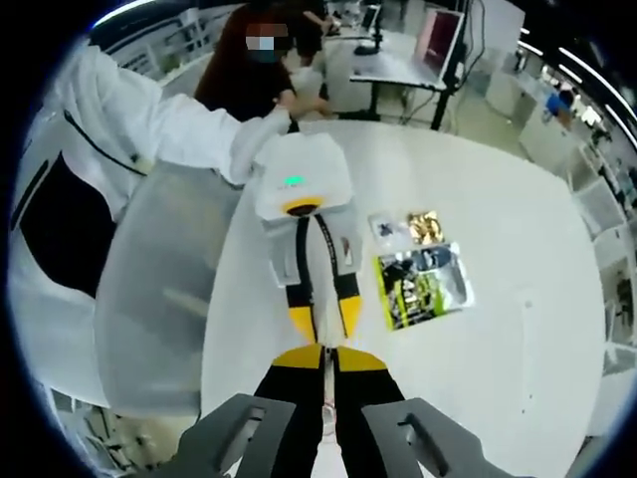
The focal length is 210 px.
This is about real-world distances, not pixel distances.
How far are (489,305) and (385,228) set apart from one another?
23.6cm

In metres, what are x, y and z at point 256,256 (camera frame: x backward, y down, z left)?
(-0.339, 0.013, 0.127)

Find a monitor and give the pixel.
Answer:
[439,35]

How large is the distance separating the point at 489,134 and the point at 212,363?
111.97 inches

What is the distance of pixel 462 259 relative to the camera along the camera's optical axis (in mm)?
322

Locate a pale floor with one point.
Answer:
(495, 117)

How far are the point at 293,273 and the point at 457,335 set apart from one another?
0.887 ft

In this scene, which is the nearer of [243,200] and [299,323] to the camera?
[299,323]

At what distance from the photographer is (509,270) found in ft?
1.004

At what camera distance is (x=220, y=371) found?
257mm

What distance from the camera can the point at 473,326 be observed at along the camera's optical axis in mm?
272

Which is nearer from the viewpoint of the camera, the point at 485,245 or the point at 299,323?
the point at 299,323

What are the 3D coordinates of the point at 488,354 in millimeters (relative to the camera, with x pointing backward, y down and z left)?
(-248, 176, -262)

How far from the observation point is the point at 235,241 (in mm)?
352

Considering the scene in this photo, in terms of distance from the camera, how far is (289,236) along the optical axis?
0.189m

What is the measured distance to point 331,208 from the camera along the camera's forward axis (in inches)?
6.83

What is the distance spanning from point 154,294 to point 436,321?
0.463 m

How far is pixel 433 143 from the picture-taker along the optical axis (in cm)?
45.3

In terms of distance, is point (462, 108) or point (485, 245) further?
point (462, 108)
